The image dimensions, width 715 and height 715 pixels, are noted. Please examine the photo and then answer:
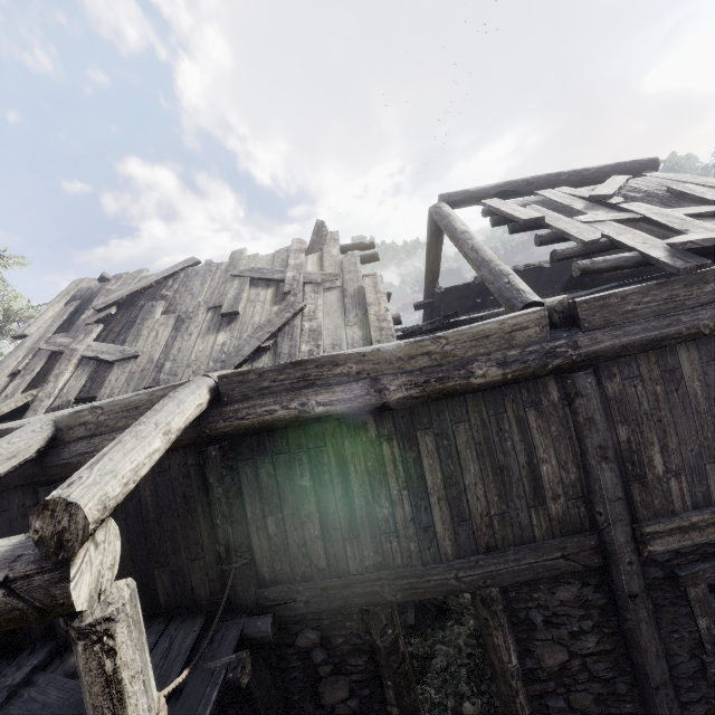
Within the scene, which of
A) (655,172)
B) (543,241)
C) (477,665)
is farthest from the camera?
(655,172)

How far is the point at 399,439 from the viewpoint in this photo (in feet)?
15.3

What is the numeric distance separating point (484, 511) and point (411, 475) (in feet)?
3.37

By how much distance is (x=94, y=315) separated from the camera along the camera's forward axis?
7.53m

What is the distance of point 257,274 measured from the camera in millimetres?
7766

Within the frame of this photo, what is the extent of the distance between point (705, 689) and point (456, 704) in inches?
150

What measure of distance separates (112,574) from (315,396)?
8.41 feet

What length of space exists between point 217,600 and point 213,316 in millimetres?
4717

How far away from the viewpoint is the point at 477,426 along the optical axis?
461 centimetres

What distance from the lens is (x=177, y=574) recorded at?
15.6 feet

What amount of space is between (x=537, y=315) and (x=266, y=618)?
5134mm

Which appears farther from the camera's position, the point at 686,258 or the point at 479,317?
the point at 479,317

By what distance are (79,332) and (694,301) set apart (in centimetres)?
1008

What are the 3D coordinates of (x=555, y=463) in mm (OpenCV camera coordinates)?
(2509, 1336, 4523)

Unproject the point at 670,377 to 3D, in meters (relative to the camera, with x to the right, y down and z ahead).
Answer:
(3.90, 0.24, 4.45)

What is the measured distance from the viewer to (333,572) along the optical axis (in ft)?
15.4

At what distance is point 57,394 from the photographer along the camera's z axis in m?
6.02

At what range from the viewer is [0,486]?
4801mm

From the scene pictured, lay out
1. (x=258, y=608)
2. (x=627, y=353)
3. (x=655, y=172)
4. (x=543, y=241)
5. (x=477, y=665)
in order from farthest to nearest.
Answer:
(x=655, y=172) → (x=477, y=665) → (x=543, y=241) → (x=258, y=608) → (x=627, y=353)

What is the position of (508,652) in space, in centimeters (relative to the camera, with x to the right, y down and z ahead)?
(192, 375, 454)

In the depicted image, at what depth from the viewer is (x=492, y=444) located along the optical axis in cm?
459

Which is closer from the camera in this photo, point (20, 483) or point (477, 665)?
point (20, 483)
